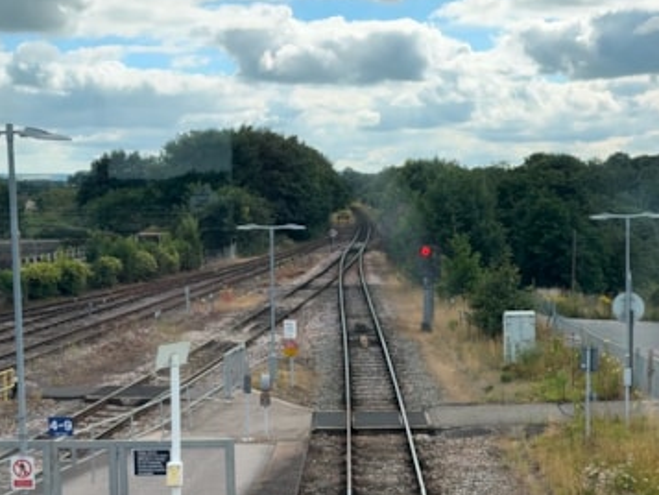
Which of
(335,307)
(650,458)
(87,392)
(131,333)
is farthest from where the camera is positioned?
(335,307)

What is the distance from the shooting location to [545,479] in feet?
57.3

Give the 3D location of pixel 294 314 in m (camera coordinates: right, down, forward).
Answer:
(-1.46, 2.83, 44.28)

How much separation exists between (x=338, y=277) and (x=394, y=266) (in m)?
6.15

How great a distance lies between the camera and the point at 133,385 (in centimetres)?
2735

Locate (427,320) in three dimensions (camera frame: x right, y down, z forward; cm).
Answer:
(367, 274, 3925)

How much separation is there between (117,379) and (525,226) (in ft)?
142

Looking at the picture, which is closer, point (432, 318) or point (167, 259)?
point (432, 318)

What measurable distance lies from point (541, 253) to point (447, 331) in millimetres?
31120

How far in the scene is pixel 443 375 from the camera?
1147 inches

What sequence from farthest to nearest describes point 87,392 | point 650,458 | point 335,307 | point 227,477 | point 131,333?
point 335,307, point 131,333, point 87,392, point 650,458, point 227,477

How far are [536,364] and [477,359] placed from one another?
3.15m

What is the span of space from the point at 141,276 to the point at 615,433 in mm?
44962

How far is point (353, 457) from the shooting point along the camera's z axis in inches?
773

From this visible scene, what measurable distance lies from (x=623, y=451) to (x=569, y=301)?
115 feet

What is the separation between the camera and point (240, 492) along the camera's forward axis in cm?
1672

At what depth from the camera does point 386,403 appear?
25088 millimetres

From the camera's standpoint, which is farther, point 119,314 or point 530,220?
point 530,220

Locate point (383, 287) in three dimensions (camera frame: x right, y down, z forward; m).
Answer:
(2.94, 2.18, 57.53)

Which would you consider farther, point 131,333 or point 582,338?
point 131,333

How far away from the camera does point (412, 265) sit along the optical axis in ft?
177

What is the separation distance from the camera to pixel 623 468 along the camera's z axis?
16423 mm

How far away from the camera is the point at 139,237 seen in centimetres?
7807
